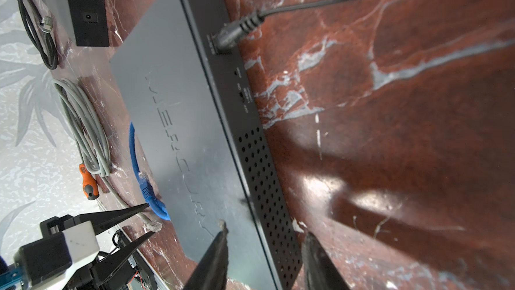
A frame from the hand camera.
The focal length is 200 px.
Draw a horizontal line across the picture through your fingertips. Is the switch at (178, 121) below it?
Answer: no
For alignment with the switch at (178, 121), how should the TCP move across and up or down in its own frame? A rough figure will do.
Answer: left by 5 cm, then up by 4 cm
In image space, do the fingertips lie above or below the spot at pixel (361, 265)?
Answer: above
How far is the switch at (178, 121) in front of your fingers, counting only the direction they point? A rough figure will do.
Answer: 4 cm
